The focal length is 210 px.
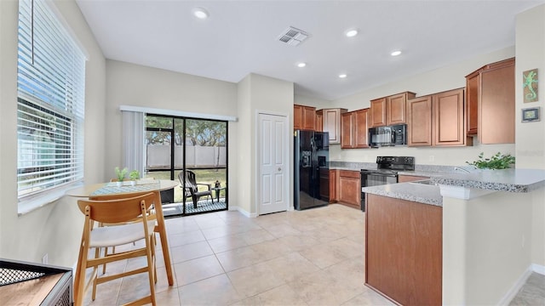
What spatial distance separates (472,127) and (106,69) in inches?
229

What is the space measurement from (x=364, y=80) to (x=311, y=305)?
4243 millimetres

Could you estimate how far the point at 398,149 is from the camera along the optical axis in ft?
14.5

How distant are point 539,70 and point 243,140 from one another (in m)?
4.07

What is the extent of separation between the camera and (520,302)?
1.75m

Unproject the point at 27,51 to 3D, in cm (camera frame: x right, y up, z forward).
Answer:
(-167, 69, 142)

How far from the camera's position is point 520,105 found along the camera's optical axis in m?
2.27

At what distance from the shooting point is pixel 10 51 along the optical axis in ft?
4.04

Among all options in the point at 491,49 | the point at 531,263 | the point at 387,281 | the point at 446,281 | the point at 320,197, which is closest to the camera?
the point at 446,281

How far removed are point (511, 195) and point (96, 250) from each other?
365 centimetres

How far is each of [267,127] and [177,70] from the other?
1997 millimetres

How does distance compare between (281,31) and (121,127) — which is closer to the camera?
(281,31)

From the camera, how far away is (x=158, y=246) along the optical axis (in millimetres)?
2820

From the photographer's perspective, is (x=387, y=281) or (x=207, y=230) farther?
(x=207, y=230)

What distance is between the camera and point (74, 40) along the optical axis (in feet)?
6.95

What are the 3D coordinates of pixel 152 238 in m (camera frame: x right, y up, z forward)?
(-1.13, -0.80, 1.96)

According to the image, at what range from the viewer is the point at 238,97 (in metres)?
4.52

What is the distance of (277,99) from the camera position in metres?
4.34

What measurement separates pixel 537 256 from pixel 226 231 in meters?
3.67

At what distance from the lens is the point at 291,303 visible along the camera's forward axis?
1722mm

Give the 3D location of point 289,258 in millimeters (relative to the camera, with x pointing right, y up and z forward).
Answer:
(194, -1240, 2436)

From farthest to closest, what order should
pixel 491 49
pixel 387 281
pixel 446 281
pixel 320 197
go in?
pixel 320 197 > pixel 491 49 > pixel 387 281 > pixel 446 281

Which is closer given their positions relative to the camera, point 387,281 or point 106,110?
point 387,281
